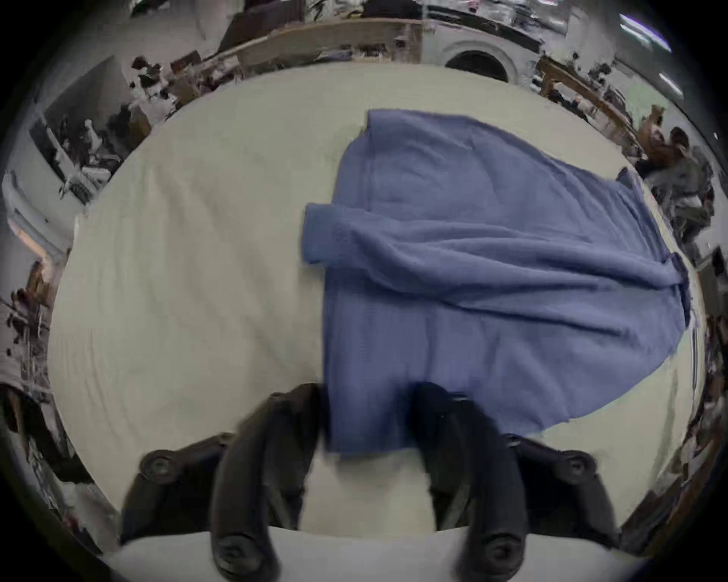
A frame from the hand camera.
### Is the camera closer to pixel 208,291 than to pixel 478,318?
Yes.

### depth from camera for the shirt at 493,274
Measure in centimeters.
~13.7 cm.

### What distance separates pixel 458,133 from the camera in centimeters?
~15.3 cm.

